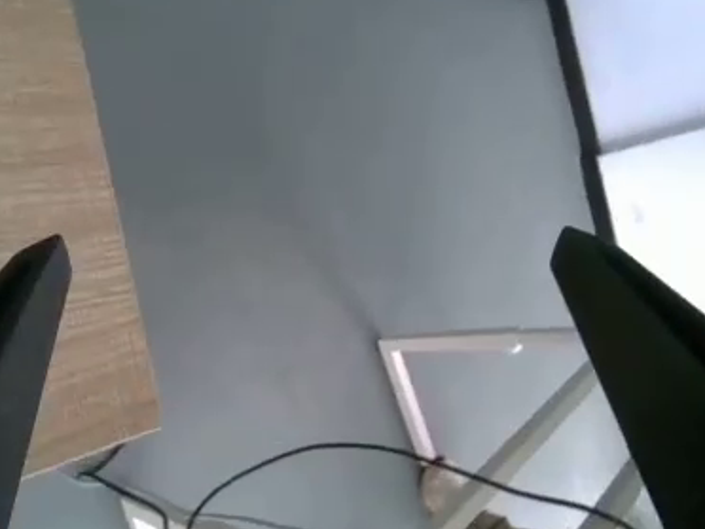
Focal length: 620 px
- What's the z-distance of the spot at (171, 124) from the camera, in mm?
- Its depth is about 1178 mm.
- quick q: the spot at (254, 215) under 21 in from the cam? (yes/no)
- no
